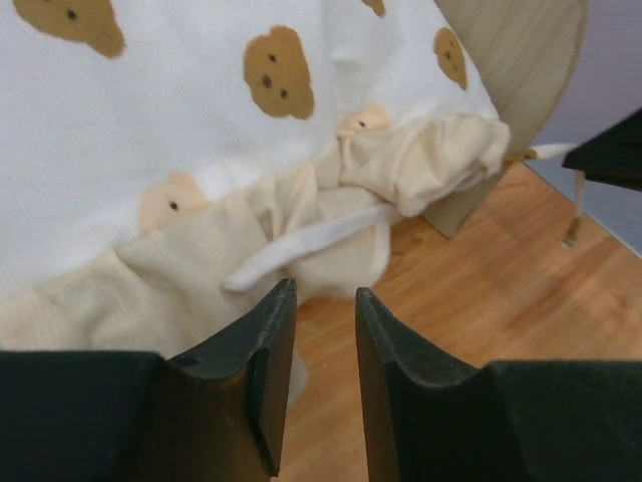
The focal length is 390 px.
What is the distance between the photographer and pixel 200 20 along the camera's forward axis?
0.510ft

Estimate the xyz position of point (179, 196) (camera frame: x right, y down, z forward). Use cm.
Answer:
(-5.5, -1.8, 14.4)

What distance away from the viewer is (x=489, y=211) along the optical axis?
1.443 ft

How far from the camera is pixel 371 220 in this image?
7.99 inches

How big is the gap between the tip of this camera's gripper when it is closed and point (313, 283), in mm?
19

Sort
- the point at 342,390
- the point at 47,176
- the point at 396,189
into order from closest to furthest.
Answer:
the point at 47,176 < the point at 396,189 < the point at 342,390

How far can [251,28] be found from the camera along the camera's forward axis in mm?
166

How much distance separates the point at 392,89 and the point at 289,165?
0.086 metres

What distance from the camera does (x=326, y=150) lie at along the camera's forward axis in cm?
19.4

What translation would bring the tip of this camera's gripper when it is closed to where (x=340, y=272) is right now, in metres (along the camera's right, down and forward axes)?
(0.007, -0.006, 0.029)

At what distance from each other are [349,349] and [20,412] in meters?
0.260

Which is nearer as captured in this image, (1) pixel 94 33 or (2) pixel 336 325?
(1) pixel 94 33

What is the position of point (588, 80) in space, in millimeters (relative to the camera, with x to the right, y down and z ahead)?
(352, -220, 521)

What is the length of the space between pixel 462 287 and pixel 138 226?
0.290 metres

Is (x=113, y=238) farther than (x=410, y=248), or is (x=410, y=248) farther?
(x=410, y=248)

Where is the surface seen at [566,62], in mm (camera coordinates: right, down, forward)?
(161, -122, 260)

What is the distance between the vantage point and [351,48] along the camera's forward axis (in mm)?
200

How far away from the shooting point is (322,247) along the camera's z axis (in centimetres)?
17.1

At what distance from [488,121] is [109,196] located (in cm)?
23.4

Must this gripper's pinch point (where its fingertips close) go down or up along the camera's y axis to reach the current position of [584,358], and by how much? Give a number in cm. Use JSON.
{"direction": "down", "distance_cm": 8.1}

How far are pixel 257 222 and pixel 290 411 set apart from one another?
140 millimetres

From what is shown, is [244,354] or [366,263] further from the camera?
[366,263]

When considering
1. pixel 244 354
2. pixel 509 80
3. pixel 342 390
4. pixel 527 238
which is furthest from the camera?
pixel 527 238

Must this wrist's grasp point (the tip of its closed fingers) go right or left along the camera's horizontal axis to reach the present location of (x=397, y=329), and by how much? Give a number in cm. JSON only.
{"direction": "right", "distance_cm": 1.9}

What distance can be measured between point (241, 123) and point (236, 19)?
0.044m

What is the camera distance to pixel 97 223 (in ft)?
0.420

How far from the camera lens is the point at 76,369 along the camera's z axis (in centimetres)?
3.4
